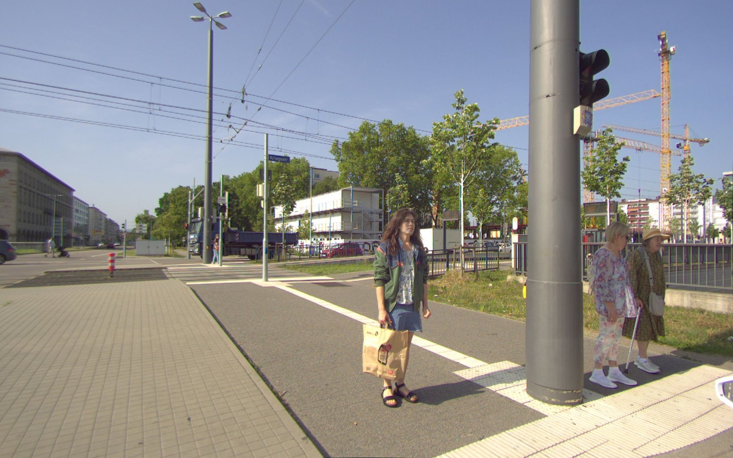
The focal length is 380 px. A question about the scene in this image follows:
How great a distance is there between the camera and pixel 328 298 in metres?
8.83

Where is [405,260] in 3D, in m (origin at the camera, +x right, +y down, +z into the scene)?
(0.32, 0.24, 3.33)

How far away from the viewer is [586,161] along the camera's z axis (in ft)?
59.6

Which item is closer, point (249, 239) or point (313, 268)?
point (313, 268)

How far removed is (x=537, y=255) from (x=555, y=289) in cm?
33

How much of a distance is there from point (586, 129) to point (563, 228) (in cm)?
86

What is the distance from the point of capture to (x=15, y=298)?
7.44 metres

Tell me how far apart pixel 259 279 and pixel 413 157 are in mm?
62673

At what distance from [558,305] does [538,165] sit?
1.22 metres

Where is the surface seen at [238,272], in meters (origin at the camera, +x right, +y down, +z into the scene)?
(-5.32, 1.60, 15.21)

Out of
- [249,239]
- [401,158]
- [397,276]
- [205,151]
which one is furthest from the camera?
[401,158]

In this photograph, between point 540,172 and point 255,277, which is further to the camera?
point 255,277

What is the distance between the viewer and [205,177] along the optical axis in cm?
2239

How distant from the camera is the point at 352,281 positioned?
12382 mm

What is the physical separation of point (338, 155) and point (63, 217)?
1942 inches

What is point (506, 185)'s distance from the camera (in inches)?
2404

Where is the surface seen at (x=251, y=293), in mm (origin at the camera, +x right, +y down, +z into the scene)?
(-2840, 1430, 9015)

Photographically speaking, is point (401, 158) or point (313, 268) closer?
point (313, 268)

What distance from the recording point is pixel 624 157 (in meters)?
17.7

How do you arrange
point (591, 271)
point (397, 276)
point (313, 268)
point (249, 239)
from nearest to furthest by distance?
point (397, 276)
point (591, 271)
point (313, 268)
point (249, 239)

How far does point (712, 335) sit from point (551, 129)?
16.8ft

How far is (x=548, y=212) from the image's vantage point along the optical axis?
339 centimetres

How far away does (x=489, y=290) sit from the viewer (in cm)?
998
